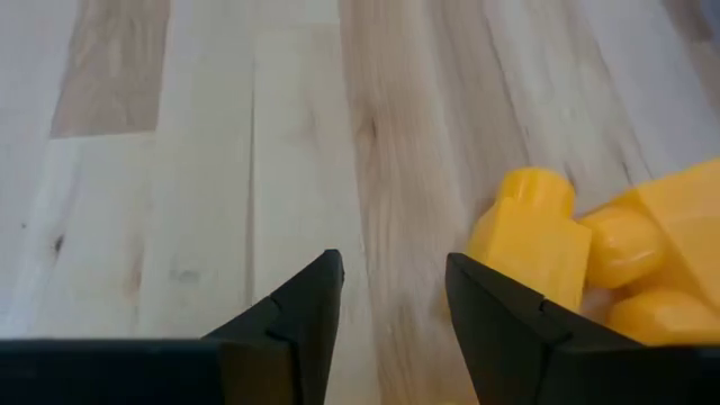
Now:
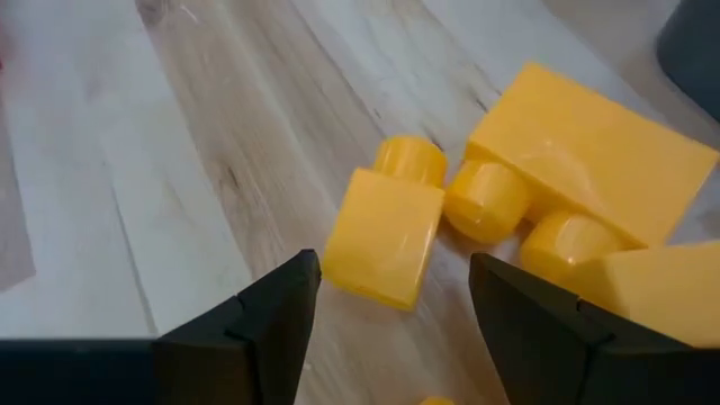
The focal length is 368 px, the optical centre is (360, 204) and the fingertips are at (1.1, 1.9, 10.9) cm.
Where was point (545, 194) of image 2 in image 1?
[675, 262]
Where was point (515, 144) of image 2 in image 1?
[669, 209]
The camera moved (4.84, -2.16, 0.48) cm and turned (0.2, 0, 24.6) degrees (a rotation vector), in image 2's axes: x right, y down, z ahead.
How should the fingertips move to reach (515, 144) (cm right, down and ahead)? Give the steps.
In image 1: (669, 209)
Lens distortion: small
Corrected for the turn = (669, 209) rotated by (-0.2, 0, -24.6) degrees = (643, 81)
Parallax in x = 643 − 515 = 128 px
Pixels from centre = 643 − 360 = 283 px
Depth = (focal length × move right − pixels from centre × move ahead) ÷ parallax = (368 × 4.84 − 283 × 0.48) ÷ 128 = (1781.12 − 135.84) ÷ 128 = 1645.28 ÷ 128 = 12.9 cm
Right of the camera = (x − centre x) × depth ÷ focal length = (515 − 360) × 12.9 ÷ 368 = 5.4 cm
Down from the camera = (y − centre y) × depth ÷ focal length = (144 − 204) × 12.9 ÷ 368 = -2.1 cm
Offset = (right, down, depth) − fingertips = (5.4, -2.1, 12.9) − (1.1, 1.9, 10.9) = (4.3, -4.0, 2.0) cm
Would the fingertips close on that exact spot? no
